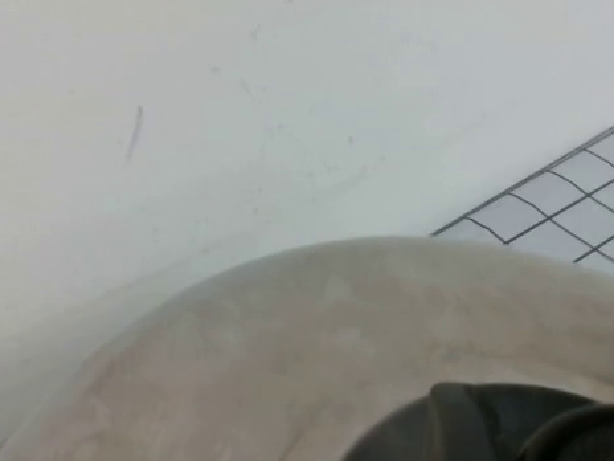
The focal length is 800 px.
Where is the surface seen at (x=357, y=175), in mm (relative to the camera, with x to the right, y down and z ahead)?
(31, -33, 480)

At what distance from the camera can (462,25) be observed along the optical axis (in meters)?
0.47

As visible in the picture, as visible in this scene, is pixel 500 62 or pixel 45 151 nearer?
pixel 45 151

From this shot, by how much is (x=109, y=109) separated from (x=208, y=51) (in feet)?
0.17

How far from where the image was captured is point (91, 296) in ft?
1.28

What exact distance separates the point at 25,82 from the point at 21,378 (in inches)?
6.13

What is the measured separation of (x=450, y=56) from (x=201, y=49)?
182 mm

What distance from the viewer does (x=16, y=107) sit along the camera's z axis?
309mm

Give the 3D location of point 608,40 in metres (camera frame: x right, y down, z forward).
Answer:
(0.217, -0.137, 0.589)

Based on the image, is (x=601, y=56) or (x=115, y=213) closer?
(x=115, y=213)

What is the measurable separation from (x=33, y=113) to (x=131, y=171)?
0.06 meters

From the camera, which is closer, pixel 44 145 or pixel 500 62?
pixel 44 145

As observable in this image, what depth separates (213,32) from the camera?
35.3cm

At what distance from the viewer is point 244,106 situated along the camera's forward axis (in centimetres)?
38.9

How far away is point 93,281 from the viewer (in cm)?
38.5

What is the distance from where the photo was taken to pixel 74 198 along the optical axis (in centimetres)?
35.0

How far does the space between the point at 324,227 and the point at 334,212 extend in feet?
0.03

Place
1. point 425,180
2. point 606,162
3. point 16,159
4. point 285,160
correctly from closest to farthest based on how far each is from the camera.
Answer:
point 16,159
point 285,160
point 425,180
point 606,162

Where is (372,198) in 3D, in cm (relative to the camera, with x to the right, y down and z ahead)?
(4.1, -2.0, 50.3)

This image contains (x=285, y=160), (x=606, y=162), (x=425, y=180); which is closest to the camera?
(x=285, y=160)

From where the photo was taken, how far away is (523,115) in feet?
1.87

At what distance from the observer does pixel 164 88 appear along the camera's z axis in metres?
0.35

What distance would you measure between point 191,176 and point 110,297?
0.07 metres
